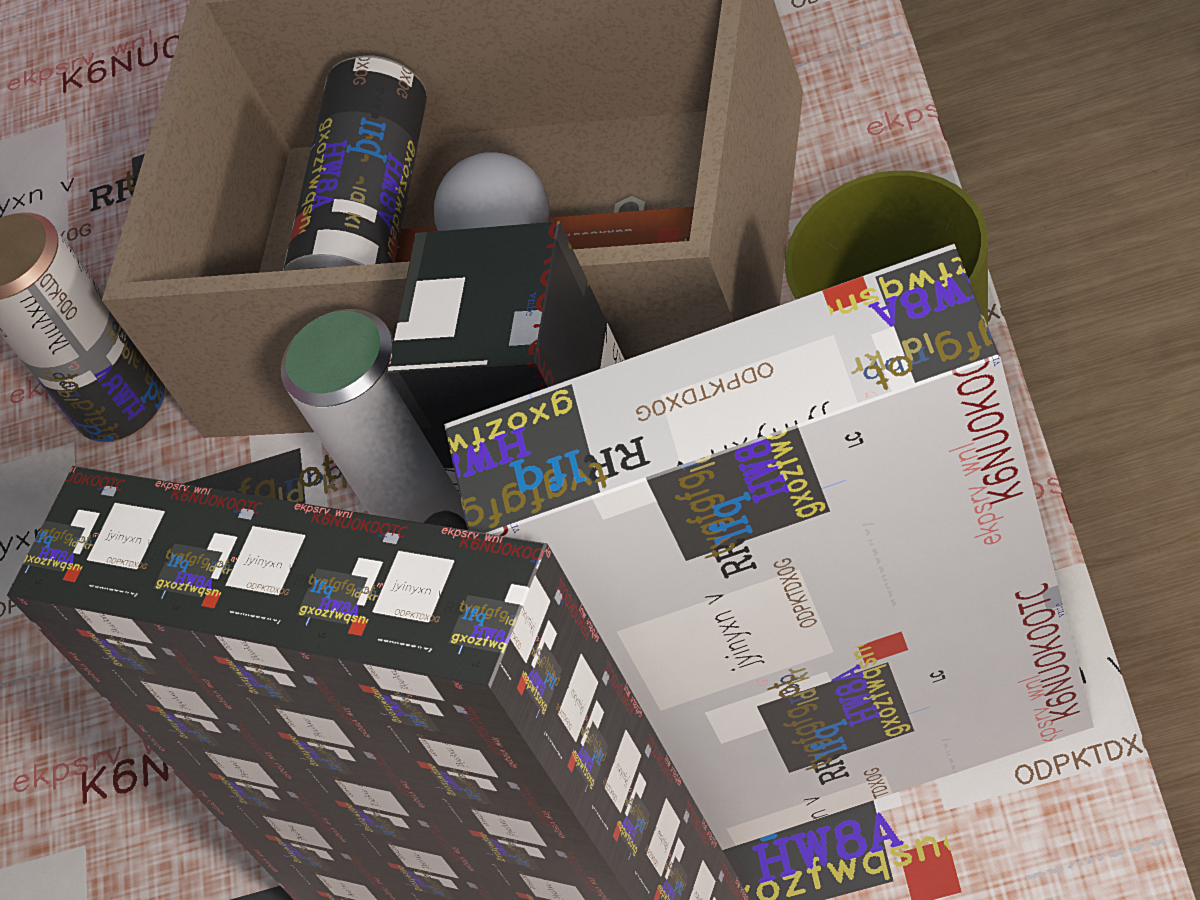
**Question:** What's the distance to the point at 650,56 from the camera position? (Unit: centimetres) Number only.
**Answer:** 125.3

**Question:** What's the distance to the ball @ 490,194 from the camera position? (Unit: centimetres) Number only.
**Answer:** 116.7

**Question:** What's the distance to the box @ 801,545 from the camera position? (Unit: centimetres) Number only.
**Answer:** 87.7

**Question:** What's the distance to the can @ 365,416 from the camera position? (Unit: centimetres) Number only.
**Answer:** 108.5

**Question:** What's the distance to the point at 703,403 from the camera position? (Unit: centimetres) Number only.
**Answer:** 83.7

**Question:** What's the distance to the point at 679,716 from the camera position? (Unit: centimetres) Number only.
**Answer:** 95.2

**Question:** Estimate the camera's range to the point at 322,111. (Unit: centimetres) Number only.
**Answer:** 124.5

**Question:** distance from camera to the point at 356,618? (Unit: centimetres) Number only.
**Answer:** 80.4

